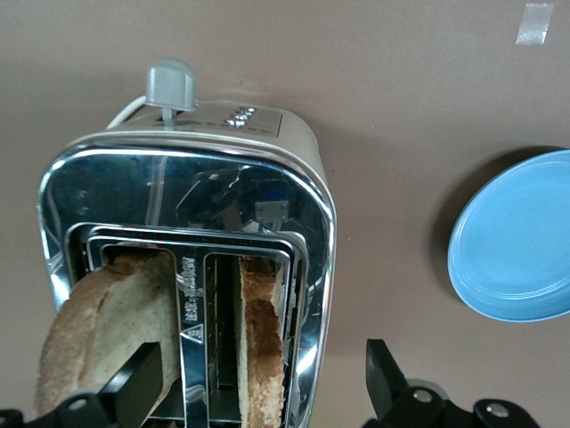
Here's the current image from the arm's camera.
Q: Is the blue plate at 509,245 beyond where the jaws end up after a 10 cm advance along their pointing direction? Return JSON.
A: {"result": true}
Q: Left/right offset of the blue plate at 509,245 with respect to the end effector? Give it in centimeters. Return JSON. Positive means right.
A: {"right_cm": 25}
